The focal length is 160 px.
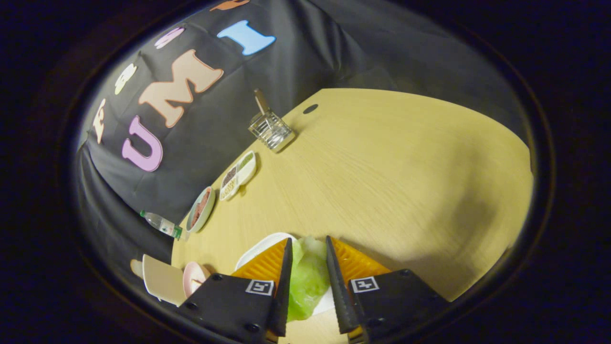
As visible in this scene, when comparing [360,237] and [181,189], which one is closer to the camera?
[360,237]

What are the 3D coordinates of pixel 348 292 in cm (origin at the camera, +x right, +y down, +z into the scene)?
(2.1, 7.0, 6.0)

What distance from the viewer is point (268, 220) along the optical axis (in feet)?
0.771

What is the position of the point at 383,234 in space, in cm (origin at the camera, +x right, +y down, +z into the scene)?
(6.9, 6.0, 12.5)

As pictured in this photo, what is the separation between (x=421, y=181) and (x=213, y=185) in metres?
0.721

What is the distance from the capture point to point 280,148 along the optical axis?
387 millimetres

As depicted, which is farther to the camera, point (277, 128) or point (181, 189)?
point (181, 189)

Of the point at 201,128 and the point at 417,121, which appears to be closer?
the point at 417,121

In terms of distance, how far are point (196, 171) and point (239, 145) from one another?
0.287 meters

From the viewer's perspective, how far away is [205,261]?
0.894ft

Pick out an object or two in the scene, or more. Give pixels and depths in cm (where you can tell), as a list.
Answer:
- divided dish (238, 175): 41.4 cm
- white tray (259, 248): 19.1 cm
- wire toaster rack (271, 129)
- wood-grain table (382, 163): 17.7 cm
- bottle (162, 223)
- utensil handle (260, 101): 27.6 cm

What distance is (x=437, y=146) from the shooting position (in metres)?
0.137

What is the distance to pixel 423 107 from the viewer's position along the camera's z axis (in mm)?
182

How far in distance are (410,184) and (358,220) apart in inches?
2.77

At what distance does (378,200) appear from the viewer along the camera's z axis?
0.151m

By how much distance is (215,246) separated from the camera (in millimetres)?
285

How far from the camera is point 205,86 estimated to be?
0.447 meters

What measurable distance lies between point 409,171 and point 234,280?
7.47 inches
